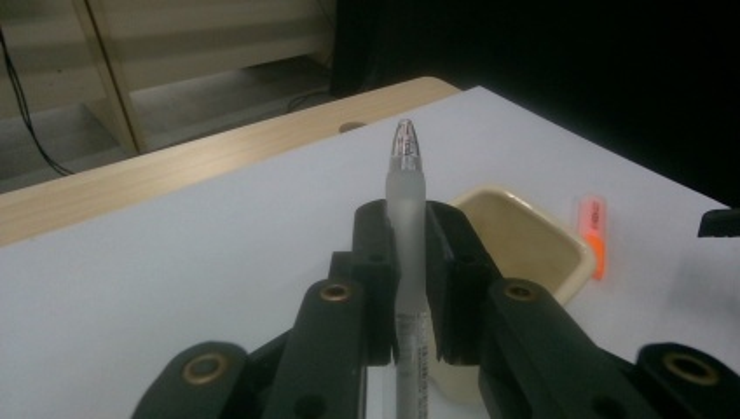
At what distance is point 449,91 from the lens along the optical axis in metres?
0.640

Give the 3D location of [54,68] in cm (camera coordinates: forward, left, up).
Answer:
(110.4, 92.4, 41.2)

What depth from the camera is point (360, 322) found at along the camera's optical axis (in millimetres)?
63

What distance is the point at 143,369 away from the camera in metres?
0.230

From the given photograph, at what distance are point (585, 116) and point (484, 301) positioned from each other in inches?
36.95

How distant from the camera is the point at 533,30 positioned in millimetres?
903

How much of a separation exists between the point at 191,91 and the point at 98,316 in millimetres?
1796

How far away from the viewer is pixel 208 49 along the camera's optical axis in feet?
4.654

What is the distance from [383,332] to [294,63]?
7.525 feet

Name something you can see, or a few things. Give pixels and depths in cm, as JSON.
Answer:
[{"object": "pen", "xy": [405, 185], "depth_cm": 9.8}, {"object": "cream square cup", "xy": [531, 250], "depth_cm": 23.5}]

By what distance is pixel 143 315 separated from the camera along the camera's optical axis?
256 millimetres

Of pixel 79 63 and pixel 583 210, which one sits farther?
pixel 79 63

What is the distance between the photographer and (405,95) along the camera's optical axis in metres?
0.611

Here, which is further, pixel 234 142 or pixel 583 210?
pixel 234 142

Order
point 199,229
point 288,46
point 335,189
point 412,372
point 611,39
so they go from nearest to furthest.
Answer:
point 412,372
point 199,229
point 335,189
point 611,39
point 288,46

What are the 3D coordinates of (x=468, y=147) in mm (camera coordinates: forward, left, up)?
(473, -125, 76)

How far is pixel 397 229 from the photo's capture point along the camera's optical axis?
9.7 cm

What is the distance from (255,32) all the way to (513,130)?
133.5 cm
